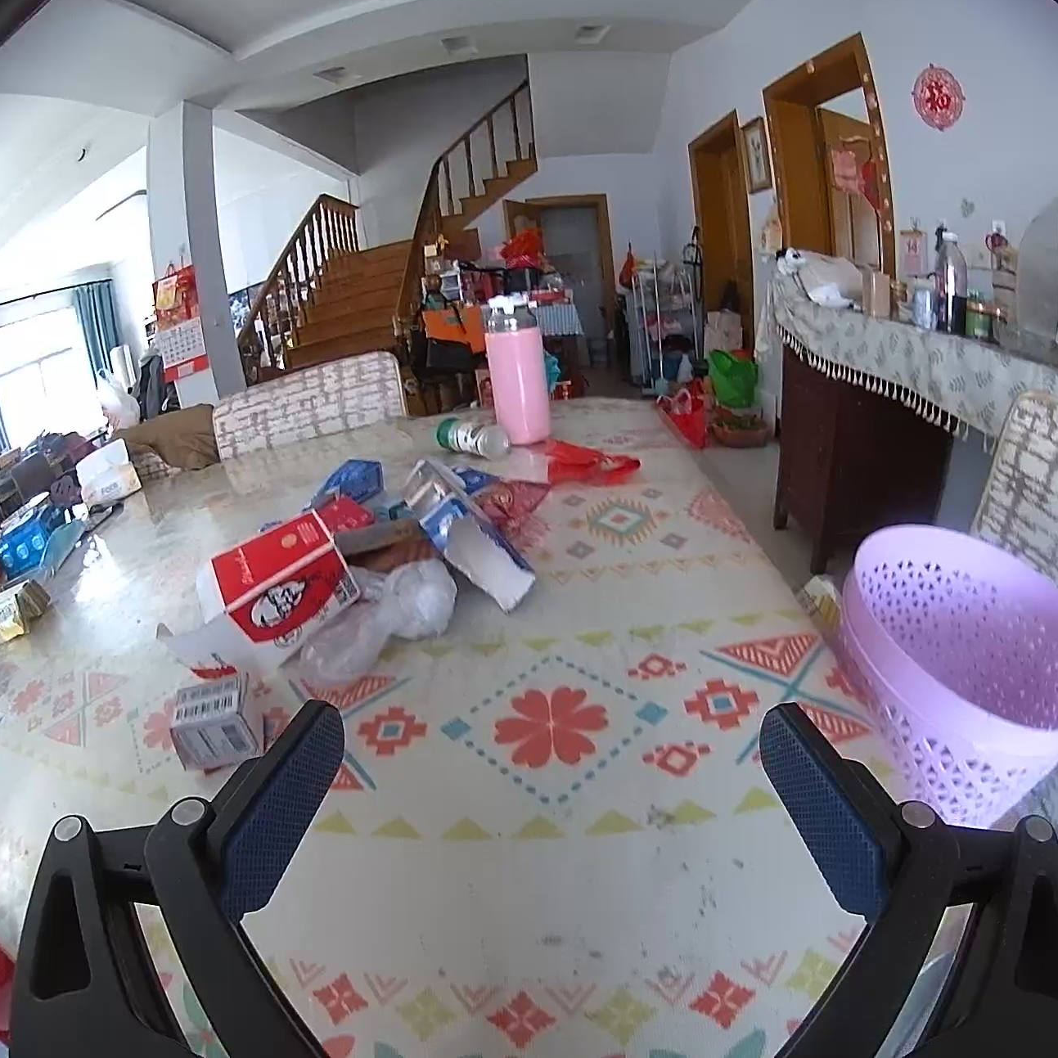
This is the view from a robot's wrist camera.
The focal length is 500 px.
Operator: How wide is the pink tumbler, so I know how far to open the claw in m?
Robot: Measured across, the pink tumbler comes to 0.065 m.
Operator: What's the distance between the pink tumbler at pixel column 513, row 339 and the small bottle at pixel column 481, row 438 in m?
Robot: The small bottle at pixel column 481, row 438 lies at a distance from the pink tumbler at pixel column 513, row 339 of about 0.124 m.
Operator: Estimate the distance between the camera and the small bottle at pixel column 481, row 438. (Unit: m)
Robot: The small bottle at pixel column 481, row 438 is at a depth of 0.559 m.
